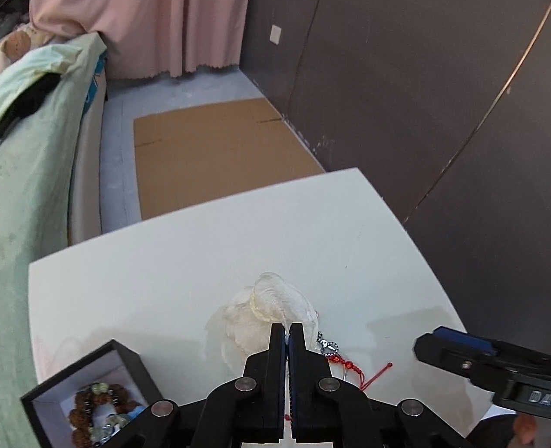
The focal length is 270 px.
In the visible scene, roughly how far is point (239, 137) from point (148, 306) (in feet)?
3.189

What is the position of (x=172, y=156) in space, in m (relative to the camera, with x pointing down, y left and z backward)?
(-0.269, 0.396, -0.961)

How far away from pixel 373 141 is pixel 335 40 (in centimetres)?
39.5

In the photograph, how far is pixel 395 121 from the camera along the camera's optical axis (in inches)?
25.78

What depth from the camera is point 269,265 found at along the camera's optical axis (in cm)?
25.3

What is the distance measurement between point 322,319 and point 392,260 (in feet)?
0.366

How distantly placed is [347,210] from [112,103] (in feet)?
4.797

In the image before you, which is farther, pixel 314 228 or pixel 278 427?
pixel 314 228

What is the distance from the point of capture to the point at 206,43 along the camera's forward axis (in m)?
1.235

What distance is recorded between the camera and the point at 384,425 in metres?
0.055

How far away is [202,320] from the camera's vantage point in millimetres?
212

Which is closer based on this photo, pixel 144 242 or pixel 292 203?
pixel 144 242

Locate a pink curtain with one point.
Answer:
[161, 12]

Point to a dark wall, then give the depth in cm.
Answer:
(413, 68), 54.0 cm

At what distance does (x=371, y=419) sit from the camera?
0.053 m

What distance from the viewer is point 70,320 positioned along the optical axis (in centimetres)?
18.4

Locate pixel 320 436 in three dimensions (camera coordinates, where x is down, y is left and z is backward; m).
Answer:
(0.059, -0.012, -0.057)

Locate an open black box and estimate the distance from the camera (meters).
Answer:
(83, 368), 0.128 meters

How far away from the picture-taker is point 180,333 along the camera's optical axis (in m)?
0.202

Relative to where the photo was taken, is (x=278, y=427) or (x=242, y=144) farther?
(x=242, y=144)
